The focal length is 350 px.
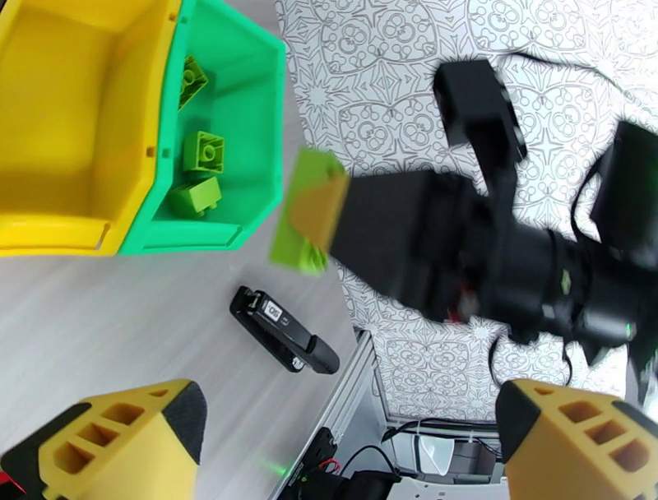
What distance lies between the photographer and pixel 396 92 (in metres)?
0.430

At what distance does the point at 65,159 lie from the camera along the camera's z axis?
0.544 feet

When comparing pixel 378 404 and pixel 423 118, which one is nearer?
pixel 423 118

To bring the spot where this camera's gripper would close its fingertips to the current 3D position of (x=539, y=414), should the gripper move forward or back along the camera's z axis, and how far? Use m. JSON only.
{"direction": "back", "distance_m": 0.023}

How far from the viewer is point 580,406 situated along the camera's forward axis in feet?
0.216

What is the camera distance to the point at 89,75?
0.171m

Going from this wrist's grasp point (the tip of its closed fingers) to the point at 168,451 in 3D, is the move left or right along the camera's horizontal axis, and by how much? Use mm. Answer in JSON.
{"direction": "left", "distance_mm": 47}

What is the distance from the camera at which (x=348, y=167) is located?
0.512 m

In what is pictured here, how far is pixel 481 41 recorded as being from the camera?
0.352 metres

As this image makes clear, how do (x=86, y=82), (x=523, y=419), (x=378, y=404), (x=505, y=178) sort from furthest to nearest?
(x=378, y=404)
(x=86, y=82)
(x=505, y=178)
(x=523, y=419)

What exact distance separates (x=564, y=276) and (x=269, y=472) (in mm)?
400

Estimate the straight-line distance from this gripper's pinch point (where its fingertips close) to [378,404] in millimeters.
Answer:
700

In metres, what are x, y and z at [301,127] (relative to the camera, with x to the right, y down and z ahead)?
(-0.056, -0.170, 0.487)

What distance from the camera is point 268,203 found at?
26.3 centimetres

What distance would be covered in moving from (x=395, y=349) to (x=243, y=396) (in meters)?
0.395

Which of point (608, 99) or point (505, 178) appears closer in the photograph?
point (505, 178)

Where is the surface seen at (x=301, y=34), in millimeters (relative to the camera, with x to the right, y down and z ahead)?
(-55, -303, 431)

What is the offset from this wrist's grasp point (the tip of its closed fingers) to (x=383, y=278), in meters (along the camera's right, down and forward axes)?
(0.015, -0.034, 0.049)

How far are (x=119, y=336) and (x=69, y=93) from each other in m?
0.181

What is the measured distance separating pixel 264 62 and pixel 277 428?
405 millimetres

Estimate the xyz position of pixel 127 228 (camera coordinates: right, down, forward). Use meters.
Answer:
(-0.124, -0.009, 0.174)

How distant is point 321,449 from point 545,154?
0.534 meters

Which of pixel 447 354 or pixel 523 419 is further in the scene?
pixel 447 354

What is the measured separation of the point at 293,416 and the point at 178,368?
0.694ft

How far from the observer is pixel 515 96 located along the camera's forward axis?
0.371 meters

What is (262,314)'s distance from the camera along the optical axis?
315 millimetres

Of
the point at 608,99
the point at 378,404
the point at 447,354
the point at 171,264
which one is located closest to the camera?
the point at 171,264
